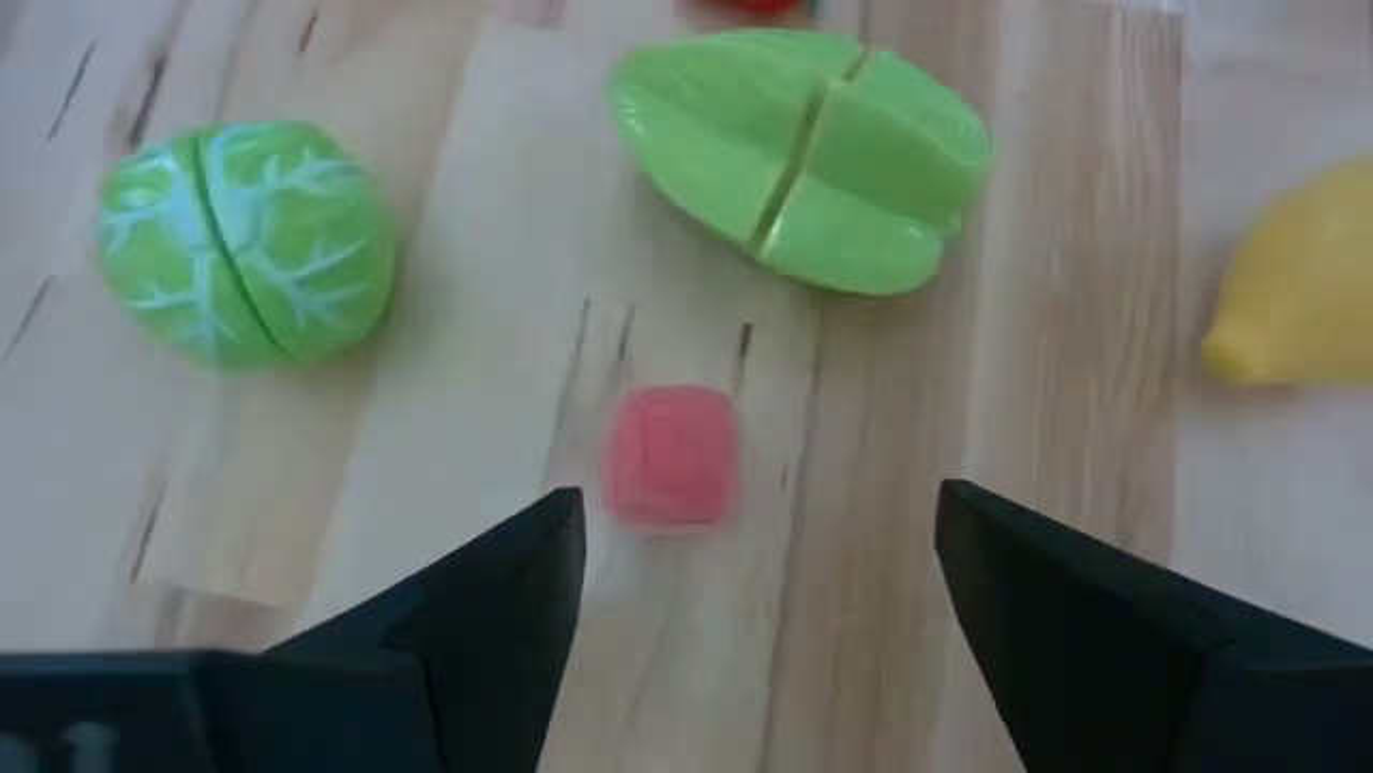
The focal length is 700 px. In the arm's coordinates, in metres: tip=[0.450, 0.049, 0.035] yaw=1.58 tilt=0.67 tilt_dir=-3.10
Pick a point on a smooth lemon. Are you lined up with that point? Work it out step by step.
Smooth lemon: at (1298, 280)
Going straight down, the gripper lands at: (749, 540)
Offset right in the image ~ 0.097 m
Offset up in the image ~ 0.041 m
Image right, in the arm's axes = (cos(yaw), sin(yaw)) = (cos(1.58), sin(1.58)) = (-0.009, 1.000)
Image up, in the arm's axes = (-sin(yaw), cos(yaw)) = (-1.000, -0.009)
Move = offset right * image right + offset up * image up = 0.097 * (-0.009, 1.000) + 0.041 * (-1.000, -0.009) = (-0.042, 0.097) m
Target = tip + move = (0.450, 0.049) + (-0.042, 0.097) = (0.408, 0.146) m
Distance to move = sqrt((-0.042)**2 + 0.097**2) = 0.106 m
Lined up (within 0.02 m)? 0.106 >= 0.02, so no
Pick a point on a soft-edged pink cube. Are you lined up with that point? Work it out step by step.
Soft-edged pink cube: at (670, 456)
Going straight down, the gripper lands at: (749, 540)
Offset right in the image ~ -0.015 m
Offset up in the image ~ 0.013 m
Image right, in the arm's axes = (cos(yaw), sin(yaw)) = (cos(1.58), sin(1.58)) = (-0.009, 1.000)
Image up, in the arm's axes = (-sin(yaw), cos(yaw)) = (-1.000, -0.009)
Move = offset right * image right + offset up * image up = -0.015 * (-0.009, 1.000) + 0.013 * (-1.000, -0.009) = (-0.013, -0.015) m
Target = tip + move = (0.450, 0.049) + (-0.013, -0.015) = (0.437, 0.034) m
Distance to move = sqrt((-0.013)**2 + (-0.015)**2) = 0.01985 m
Lined up (within 0.02 m)? 0.01985 < 0.02, so yes
